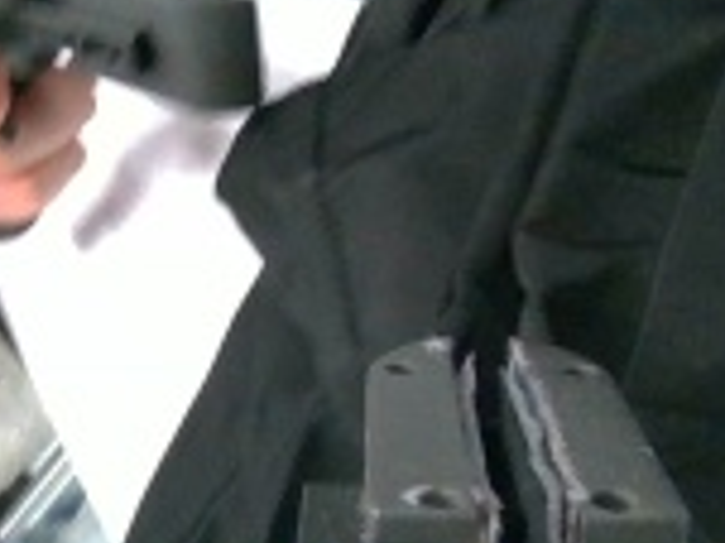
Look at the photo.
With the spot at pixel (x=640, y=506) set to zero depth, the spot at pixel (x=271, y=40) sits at twenty-two centimetres.
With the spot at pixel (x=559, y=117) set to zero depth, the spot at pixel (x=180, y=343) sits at eight centimetres.
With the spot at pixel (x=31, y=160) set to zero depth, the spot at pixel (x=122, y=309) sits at five centimetres.
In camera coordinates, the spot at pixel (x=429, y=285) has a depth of nineteen centimetres.
